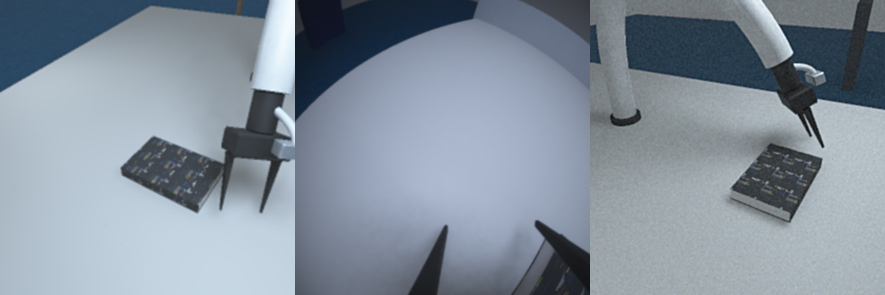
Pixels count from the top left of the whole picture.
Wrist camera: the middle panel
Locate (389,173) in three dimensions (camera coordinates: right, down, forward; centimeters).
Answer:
(-5.4, 2.5, 15.6)

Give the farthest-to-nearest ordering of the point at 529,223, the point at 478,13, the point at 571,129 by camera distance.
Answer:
the point at 478,13 > the point at 571,129 > the point at 529,223

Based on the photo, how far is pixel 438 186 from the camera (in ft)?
0.509

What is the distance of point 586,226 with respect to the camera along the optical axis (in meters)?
0.142

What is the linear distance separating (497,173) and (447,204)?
0.216ft

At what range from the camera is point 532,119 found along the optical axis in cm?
21.5

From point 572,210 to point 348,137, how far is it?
303 millimetres

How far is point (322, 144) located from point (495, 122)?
223mm

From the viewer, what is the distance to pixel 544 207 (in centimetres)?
15.3

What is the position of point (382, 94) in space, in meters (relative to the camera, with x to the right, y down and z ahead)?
(-0.084, -0.074, 0.205)

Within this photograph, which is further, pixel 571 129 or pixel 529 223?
pixel 571 129

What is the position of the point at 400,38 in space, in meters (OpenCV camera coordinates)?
(-0.486, -1.174, 1.432)

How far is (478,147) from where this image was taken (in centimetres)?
18.1

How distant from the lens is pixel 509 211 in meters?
0.148

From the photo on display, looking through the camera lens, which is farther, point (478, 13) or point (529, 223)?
point (478, 13)

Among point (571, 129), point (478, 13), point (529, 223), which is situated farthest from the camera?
point (478, 13)

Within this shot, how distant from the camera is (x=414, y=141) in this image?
0.176m

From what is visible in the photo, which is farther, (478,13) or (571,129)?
(478,13)

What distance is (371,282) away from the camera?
103 millimetres

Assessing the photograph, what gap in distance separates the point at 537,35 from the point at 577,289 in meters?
0.582

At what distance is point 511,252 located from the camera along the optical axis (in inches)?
5.03

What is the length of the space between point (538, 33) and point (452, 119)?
429 mm

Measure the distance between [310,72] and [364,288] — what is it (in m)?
1.882
